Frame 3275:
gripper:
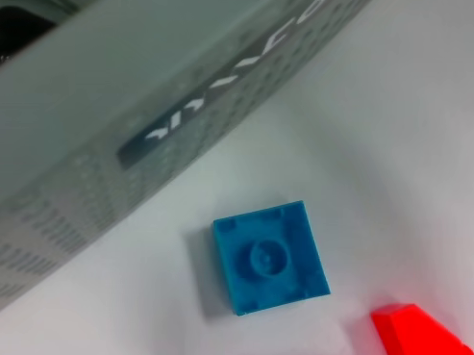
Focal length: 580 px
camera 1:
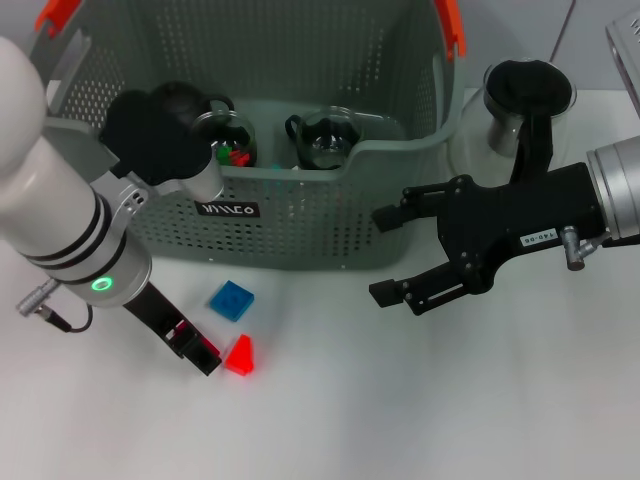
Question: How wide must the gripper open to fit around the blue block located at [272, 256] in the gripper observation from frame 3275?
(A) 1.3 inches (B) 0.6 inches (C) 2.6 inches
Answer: A

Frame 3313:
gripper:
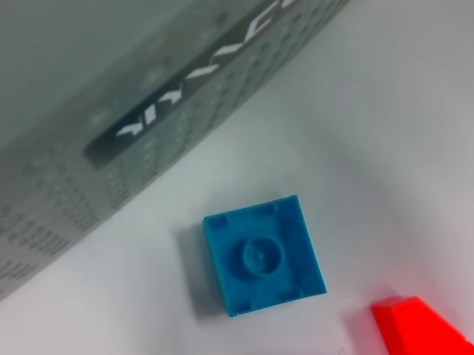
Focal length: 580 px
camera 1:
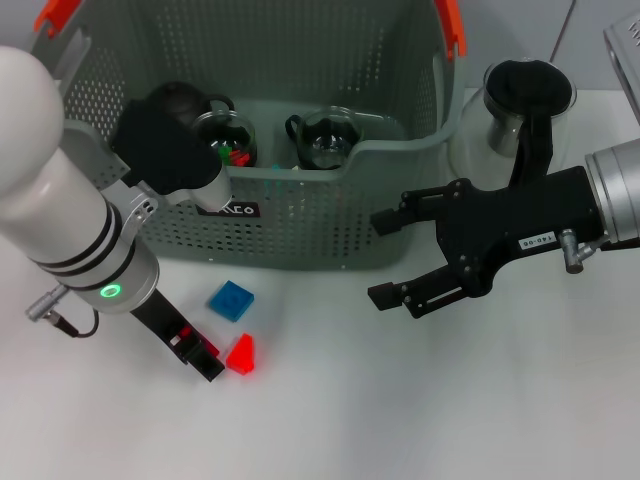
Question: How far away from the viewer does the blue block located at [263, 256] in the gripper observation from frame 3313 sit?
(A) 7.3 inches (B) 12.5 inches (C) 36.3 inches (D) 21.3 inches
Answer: A

